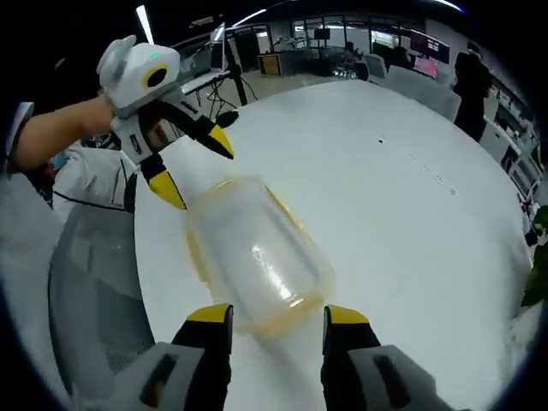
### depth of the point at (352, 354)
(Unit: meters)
Looks like 0.052m.

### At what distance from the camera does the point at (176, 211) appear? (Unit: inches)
Looks like 12.7in.

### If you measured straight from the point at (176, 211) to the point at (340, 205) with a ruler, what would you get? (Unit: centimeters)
~30.3cm

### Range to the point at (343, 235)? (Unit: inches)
Somewhere near 9.5in.

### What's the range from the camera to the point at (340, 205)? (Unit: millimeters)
269mm or so.

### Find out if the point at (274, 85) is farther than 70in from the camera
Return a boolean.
True

